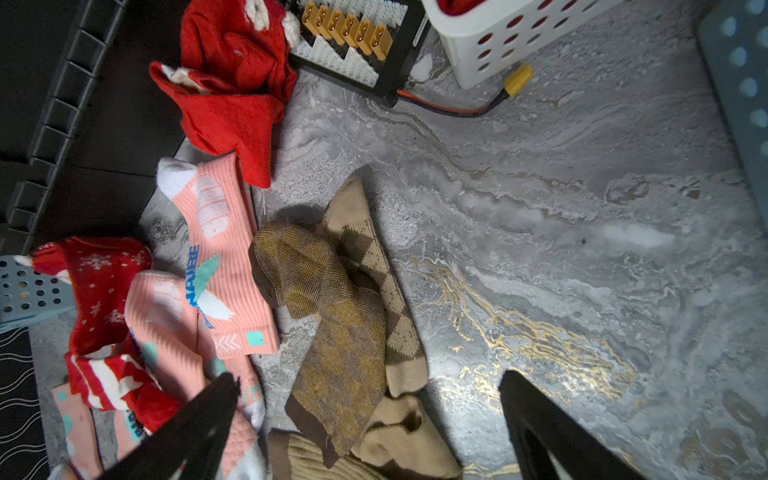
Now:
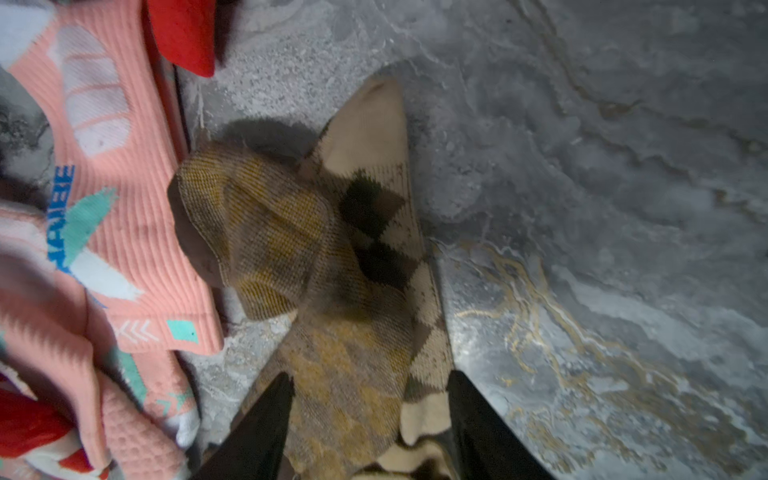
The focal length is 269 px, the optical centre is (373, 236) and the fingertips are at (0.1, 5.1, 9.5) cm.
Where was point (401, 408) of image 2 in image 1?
[385, 368]
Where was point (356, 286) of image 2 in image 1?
[346, 288]
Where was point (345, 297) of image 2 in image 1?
[341, 295]
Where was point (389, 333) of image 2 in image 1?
[368, 315]
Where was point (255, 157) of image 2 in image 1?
[292, 226]
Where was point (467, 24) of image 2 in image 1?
[394, 142]
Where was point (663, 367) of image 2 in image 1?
[547, 324]
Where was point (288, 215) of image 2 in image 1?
[309, 254]
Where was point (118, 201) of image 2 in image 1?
[222, 261]
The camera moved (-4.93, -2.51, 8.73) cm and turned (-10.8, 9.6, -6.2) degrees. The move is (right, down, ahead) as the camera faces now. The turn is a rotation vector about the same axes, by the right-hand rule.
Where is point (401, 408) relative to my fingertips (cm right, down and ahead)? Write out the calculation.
Match in image 1: (385, 368)
Lens distortion: small
Corrected for the turn = (385, 368) rotated by (10.8, -9.6, 6.2) degrees = (330, 309)
Parallax in y = 309 − 408 = -99 px
Pixels from centre = 309 − 236 = 73 px
Depth = (focal length × move down − pixels from centre × move ahead) ÷ parallax = (269 × (-2.51) − 73 × 8.73) ÷ (-99) = (-675.19 − 637.29) ÷ (-99) = -1312.48 ÷ (-99) = 13.3 cm
Right of the camera ≈ 1.4 cm
Down from the camera ≈ 8.0 cm
Offset = (right, down, depth) − fingertips = (1.4, 8.0, 13.3) − (0.1, 5.1, 9.5) = (1.3, 2.9, 3.8) cm
Is that point where the fingertips would close? no
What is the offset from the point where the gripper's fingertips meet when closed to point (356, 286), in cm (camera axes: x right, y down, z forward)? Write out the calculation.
Match in image 1: (346, 288)
Lens distortion: small
Corrected for the turn = (346, 288) rotated by (10.8, -9.6, 6.2) degrees = (297, 232)
Parallax in x = 297 − 356 = -59 px
Pixels from centre = 297 − 373 = -76 px
Depth = (focal length × move right − pixels from centre × move ahead) ÷ parallax = (269 × (-4.93) − (-76) × 8.73) ÷ (-59) = (-1326.17 − (-663.48)) ÷ (-59) = -662.69 ÷ (-59) = 11.2 cm
Right of the camera ≈ -0.7 cm
Down from the camera ≈ 1.9 cm
Offset = (right, down, depth) − fingertips = (-0.7, 1.9, 11.2) − (0.1, 5.1, 9.5) = (-0.8, -3.2, 1.7) cm
Is that point where the fingertips would close? no
